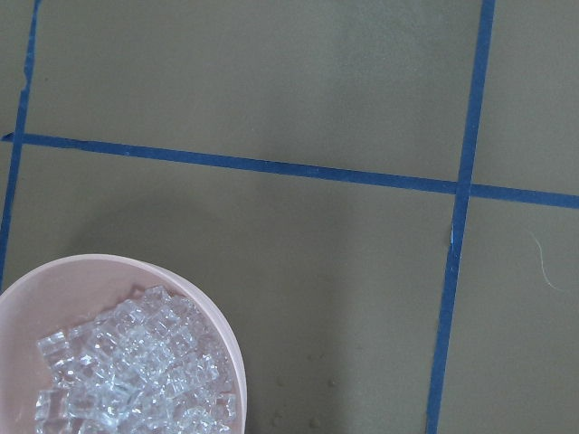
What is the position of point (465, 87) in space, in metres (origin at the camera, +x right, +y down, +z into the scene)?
(0.141, -0.104, 0.337)

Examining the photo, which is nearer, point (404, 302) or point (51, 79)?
point (404, 302)

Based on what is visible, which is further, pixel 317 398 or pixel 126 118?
pixel 126 118

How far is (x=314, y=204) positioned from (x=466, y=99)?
0.488 ft

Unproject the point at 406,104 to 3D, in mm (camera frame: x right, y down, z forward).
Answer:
(95, -91, 343)

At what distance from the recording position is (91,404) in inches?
12.65

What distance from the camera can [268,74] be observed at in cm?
36.2

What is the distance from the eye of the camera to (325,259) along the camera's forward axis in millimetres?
350

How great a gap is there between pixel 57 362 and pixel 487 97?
405 millimetres

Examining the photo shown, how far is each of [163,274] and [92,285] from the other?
0.098 meters

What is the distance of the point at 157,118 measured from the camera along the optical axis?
376mm

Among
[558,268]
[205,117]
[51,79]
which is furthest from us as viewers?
[51,79]

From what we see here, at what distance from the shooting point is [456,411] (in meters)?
0.331

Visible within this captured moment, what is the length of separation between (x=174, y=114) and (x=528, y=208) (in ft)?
1.004

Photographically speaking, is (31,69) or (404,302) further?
(31,69)

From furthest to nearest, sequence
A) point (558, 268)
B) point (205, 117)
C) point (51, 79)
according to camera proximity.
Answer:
point (51, 79)
point (205, 117)
point (558, 268)

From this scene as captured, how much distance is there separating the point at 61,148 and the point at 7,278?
13.3 centimetres

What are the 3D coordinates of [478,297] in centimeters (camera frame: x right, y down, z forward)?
(14.8, 6.5, 33.1)

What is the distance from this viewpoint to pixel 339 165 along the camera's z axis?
0.350 m

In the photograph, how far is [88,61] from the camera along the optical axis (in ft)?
1.271

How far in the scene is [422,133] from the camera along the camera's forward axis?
0.341 meters

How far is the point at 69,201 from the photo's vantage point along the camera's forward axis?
38.6 cm

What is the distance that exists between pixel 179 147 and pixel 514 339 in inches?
12.54
